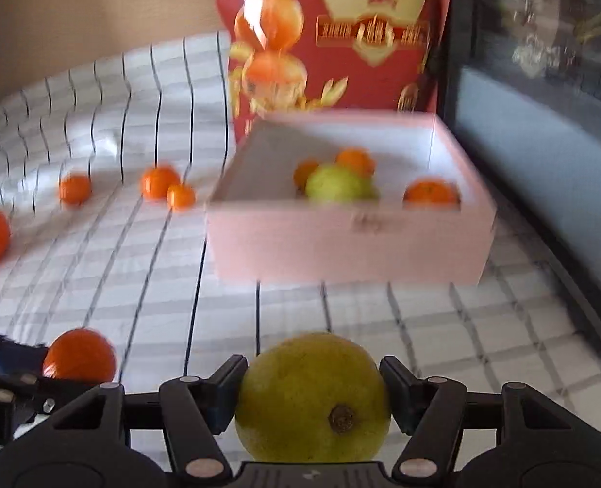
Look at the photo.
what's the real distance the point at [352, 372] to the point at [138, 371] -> 7.1 in.
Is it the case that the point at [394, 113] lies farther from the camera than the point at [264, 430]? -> Yes.
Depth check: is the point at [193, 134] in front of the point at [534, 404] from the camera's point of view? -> No.
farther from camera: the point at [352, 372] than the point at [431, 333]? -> No.
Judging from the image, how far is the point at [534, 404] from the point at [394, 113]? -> 14.1 in.
